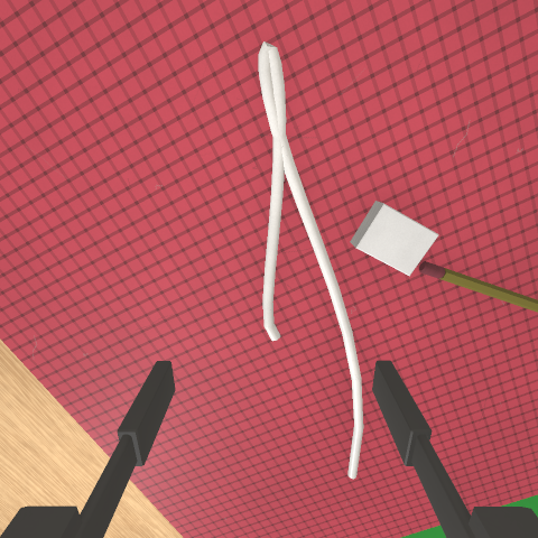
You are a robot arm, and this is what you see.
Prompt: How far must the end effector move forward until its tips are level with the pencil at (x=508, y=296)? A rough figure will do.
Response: ~2 in

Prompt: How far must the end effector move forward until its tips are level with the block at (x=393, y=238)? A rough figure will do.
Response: ~2 in

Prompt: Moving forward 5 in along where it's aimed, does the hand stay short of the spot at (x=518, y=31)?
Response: no

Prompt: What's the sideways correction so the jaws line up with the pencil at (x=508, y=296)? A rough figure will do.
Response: 5 in right

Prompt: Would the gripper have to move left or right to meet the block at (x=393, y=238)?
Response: right

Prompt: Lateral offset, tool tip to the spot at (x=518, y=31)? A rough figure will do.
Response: 4 in right

